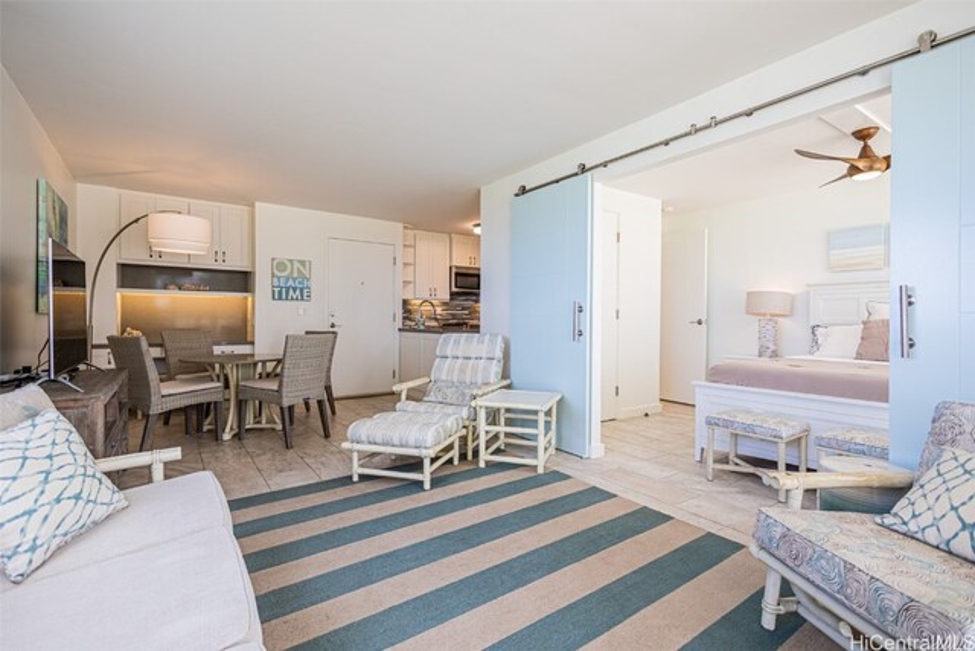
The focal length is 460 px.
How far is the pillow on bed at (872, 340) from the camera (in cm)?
355.7
